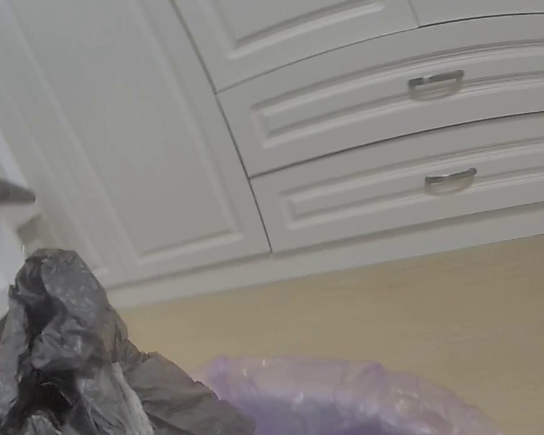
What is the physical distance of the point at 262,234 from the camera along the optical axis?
2.461 ft

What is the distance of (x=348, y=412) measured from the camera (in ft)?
0.534

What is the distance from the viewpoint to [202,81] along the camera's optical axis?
0.637 meters

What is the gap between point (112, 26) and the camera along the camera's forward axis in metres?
0.596

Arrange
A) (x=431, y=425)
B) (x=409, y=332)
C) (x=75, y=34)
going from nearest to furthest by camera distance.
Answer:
(x=431, y=425), (x=409, y=332), (x=75, y=34)

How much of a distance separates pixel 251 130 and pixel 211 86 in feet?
0.386

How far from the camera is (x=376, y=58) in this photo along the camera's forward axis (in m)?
0.604

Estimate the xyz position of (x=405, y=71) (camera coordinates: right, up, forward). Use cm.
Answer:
(25.2, 26.8, 60.8)

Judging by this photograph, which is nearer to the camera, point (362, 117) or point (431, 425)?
point (431, 425)

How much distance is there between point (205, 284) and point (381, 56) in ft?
2.093

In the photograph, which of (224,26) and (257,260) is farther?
(257,260)

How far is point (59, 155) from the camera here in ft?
2.290

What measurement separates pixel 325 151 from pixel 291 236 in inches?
7.67

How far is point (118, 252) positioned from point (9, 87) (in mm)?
527

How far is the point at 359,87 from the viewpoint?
2.044 ft

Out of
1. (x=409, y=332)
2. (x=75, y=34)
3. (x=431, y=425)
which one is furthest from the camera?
(x=75, y=34)

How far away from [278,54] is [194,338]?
59.2 centimetres

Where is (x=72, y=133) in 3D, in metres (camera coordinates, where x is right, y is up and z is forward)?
(-0.449, 0.224, 0.679)

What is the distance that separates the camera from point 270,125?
2.169 ft

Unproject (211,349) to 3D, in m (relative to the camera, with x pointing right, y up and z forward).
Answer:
(-0.111, -0.262, 0.608)

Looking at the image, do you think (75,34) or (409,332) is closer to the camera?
(409,332)

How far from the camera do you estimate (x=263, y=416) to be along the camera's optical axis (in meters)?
0.178

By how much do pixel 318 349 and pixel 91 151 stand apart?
0.652m
